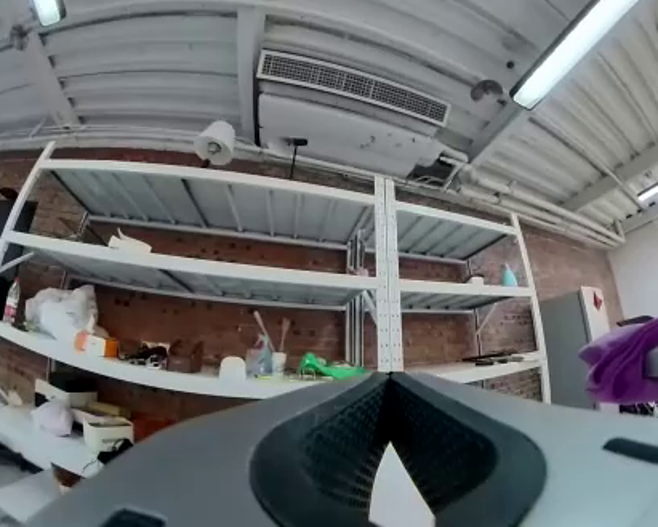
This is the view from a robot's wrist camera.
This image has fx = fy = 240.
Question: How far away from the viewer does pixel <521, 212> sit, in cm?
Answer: about 205.4 centimetres

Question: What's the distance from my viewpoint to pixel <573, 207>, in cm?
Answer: about 216.2 centimetres

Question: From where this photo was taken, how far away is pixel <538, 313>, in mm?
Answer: about 1082 millimetres

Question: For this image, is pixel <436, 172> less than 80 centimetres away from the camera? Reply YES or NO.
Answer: NO

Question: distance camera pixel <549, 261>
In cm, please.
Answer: about 221.1 centimetres

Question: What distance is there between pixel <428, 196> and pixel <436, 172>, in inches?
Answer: about 10.6 inches

